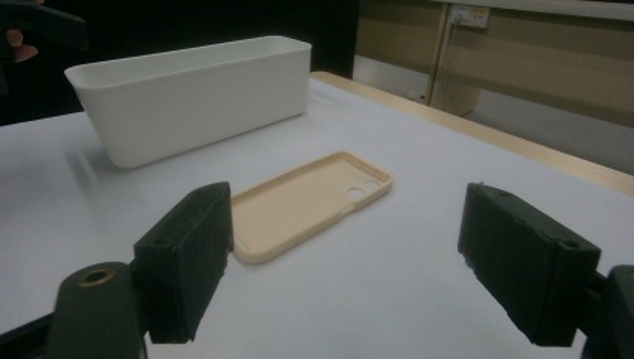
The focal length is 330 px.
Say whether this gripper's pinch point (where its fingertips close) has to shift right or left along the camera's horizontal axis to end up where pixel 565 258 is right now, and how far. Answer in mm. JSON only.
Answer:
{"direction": "right", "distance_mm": 41}

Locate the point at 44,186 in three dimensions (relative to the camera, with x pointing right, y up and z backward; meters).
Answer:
(-0.278, -0.007, -0.329)

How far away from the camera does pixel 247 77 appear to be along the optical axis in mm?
387

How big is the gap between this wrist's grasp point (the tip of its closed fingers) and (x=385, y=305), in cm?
14.0

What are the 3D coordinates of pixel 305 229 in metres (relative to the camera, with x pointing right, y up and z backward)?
(-0.009, -0.041, -0.268)

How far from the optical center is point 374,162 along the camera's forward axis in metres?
0.38

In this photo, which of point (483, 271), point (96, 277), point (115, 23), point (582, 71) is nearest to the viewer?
point (96, 277)

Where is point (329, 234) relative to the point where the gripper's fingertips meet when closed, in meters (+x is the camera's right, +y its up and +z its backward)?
(0.002, -0.040, -0.165)

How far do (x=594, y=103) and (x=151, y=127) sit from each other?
5.392 feet

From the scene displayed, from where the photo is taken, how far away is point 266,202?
0.31 meters

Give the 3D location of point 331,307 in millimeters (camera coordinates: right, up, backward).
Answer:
(10, -87, -220)

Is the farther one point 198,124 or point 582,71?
point 582,71

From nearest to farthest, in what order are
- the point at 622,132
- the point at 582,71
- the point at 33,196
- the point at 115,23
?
1. the point at 33,196
2. the point at 115,23
3. the point at 582,71
4. the point at 622,132

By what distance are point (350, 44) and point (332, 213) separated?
132.4 centimetres

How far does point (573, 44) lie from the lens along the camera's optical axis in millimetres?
1279

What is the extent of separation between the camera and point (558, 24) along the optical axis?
50.61 inches

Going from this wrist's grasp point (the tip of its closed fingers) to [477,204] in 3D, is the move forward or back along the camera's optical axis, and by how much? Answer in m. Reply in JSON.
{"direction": "back", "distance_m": 0.022}

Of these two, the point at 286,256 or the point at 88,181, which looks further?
the point at 88,181

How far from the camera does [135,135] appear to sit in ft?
1.11

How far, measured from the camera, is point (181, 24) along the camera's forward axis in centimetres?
85.1

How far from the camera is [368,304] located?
222 mm

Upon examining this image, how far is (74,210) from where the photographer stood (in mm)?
298

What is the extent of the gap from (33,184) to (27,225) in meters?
0.07

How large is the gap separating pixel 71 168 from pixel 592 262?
438mm

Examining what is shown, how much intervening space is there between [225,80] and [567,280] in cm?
36.7

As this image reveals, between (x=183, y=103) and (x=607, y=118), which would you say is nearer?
(x=183, y=103)
